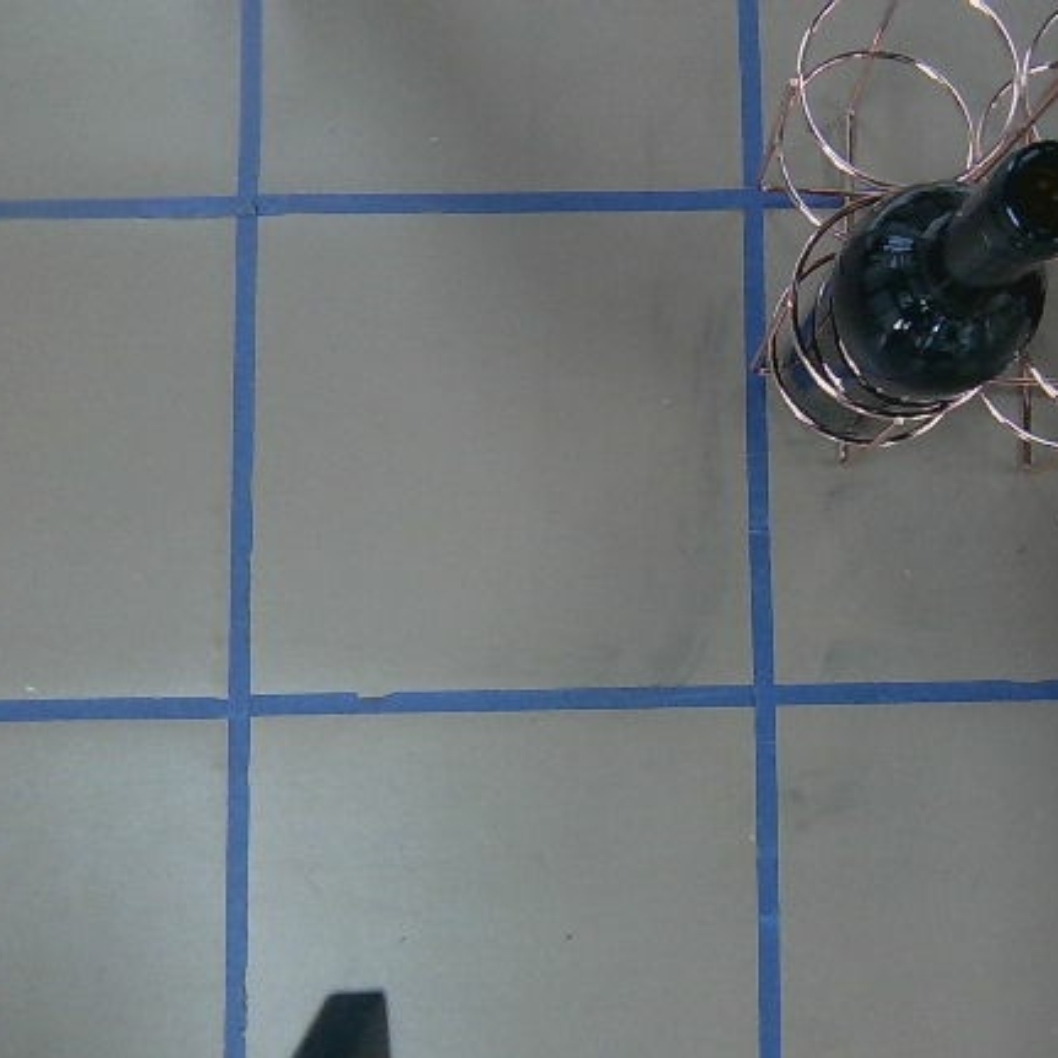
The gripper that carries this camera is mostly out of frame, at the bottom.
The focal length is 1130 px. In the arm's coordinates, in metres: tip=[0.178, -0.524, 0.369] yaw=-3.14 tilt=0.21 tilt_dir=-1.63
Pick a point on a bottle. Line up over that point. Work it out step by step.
Bottle: at (924, 312)
Spot straight below the gripper: (664, 805)
Error right in the image ~ 0.081 m
Error up in the image ~ 0.168 m
Image right, in the arm's axes = (cos(yaw), sin(yaw)) = (cos(-3.14), sin(-3.14)) = (-1.000, -0.002)
Image up, in the arm's axes = (-sin(yaw), cos(yaw)) = (0.002, -1.000)
Move = error right * image right + error up * image up = 0.081 * (-1.000, -0.002) + 0.168 * (0.002, -1.000) = (-0.081, -0.168) m
New position = tip + move = (0.178, -0.524) + (-0.081, -0.168) = (0.097, -0.692) m
Length of the move = sqrt((-0.081)**2 + (-0.168)**2) = 0.187 m
Lined up before moving (within 0.02 m)? 0.187 >= 0.02, so no
